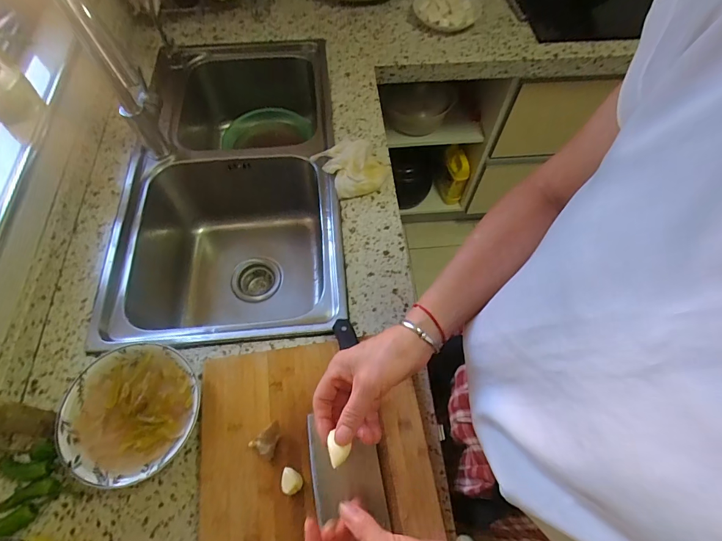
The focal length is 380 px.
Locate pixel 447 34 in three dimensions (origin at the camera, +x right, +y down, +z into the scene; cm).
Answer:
(21.4, -58.3, 93.3)

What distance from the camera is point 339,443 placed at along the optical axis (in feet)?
1.13

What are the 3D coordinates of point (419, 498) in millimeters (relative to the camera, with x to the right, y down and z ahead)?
(73, 283, 469)

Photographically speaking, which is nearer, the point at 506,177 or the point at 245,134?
the point at 245,134

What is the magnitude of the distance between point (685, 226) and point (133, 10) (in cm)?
110.6

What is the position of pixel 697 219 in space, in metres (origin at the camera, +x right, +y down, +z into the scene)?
(0.158, -0.024, 0.177)

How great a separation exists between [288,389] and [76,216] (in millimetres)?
499

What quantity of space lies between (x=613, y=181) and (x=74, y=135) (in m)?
0.86

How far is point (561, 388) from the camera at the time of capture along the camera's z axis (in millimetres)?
251

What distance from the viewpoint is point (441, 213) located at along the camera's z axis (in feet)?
5.10

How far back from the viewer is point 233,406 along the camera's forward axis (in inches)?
20.17

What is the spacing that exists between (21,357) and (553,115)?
135.5 centimetres

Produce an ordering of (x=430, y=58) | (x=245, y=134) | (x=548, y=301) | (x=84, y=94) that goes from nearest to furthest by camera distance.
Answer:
1. (x=548, y=301)
2. (x=84, y=94)
3. (x=430, y=58)
4. (x=245, y=134)

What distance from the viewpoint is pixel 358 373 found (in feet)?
1.15

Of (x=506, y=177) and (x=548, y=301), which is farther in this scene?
(x=506, y=177)

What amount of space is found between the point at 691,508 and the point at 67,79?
0.99 metres

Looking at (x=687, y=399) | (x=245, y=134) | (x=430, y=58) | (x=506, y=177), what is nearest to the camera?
(x=687, y=399)

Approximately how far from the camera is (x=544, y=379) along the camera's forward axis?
0.27 metres

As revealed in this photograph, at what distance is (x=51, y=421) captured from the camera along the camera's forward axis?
0.47 m

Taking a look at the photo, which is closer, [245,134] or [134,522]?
[134,522]

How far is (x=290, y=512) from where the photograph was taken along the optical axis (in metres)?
0.46

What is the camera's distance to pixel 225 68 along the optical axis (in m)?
0.91

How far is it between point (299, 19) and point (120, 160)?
1.844ft
